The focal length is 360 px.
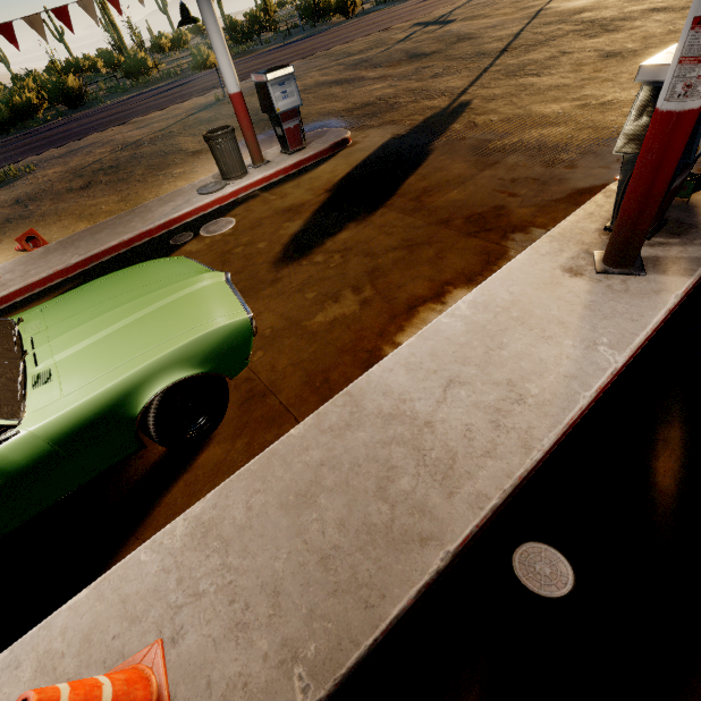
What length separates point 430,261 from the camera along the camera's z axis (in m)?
4.68

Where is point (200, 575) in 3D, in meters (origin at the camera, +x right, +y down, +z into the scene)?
(-0.97, 1.45, 2.31)

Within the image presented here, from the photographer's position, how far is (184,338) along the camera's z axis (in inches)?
114

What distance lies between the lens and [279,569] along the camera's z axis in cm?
225

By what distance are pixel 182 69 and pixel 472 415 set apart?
3120cm

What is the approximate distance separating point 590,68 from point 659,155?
931 centimetres

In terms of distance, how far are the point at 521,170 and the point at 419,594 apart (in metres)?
6.46

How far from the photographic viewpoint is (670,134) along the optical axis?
9.10 feet

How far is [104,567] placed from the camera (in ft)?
8.72

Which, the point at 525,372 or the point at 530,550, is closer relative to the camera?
the point at 530,550

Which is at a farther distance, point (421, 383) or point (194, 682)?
point (421, 383)

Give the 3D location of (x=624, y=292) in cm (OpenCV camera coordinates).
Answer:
(256, -54, 340)

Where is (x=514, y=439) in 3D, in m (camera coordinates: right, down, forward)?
(1.17, 0.64, 2.58)

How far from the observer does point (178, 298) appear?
3330 millimetres

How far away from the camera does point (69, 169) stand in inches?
445

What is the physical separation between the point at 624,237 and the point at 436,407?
8.04 feet

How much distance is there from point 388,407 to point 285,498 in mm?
1048

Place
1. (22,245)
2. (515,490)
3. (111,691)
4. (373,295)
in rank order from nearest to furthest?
(111,691) < (515,490) < (373,295) < (22,245)

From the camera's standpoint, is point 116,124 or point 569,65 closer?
point 569,65

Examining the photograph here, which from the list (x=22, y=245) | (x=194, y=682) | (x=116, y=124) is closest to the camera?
(x=194, y=682)

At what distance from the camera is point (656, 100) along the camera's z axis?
124 inches

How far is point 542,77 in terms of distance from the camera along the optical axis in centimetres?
955

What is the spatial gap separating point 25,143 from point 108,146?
23.3 feet
